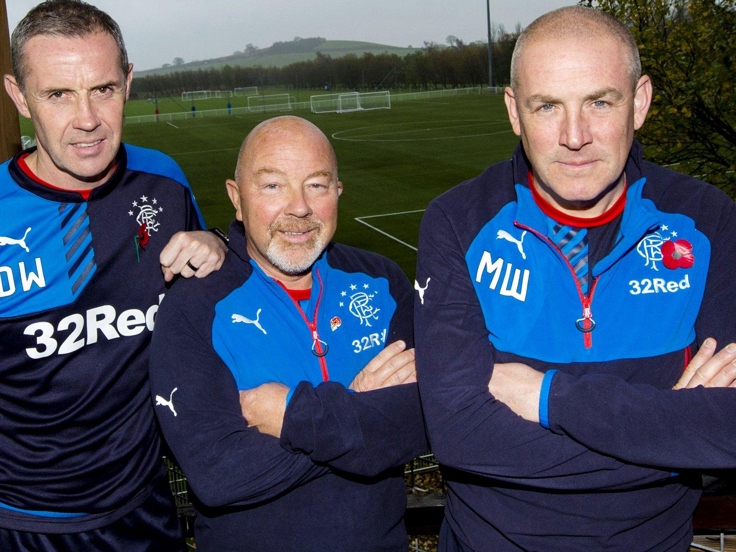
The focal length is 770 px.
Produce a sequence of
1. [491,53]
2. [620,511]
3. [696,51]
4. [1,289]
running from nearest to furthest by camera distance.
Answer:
[620,511]
[1,289]
[696,51]
[491,53]

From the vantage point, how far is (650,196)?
203 centimetres

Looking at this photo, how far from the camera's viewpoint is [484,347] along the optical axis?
190 centimetres

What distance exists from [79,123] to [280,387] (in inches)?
37.9

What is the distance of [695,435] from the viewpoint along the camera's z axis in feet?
5.60

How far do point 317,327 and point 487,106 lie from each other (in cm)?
5979

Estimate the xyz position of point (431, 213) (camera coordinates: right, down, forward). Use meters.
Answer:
(0.16, -0.16, 2.02)

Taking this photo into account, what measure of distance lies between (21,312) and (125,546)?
792 mm

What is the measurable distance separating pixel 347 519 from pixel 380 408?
0.33 meters

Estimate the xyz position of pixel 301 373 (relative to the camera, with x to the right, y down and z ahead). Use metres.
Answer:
(-0.19, 0.27, 2.14)

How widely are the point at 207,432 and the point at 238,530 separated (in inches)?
12.5

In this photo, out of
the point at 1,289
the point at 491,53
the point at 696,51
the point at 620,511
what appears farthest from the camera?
the point at 491,53

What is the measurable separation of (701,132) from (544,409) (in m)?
9.31

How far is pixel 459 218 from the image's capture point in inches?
78.3

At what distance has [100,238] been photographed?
7.63ft

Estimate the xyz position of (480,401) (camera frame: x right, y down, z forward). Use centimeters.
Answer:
(26, 30, 182)

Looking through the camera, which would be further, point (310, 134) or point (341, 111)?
point (341, 111)

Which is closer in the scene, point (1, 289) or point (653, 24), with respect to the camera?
point (1, 289)

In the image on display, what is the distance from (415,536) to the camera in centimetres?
332

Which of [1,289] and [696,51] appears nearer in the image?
[1,289]

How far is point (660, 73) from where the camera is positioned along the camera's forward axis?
31.4 feet

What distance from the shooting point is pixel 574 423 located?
173cm

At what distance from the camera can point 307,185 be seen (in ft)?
7.42
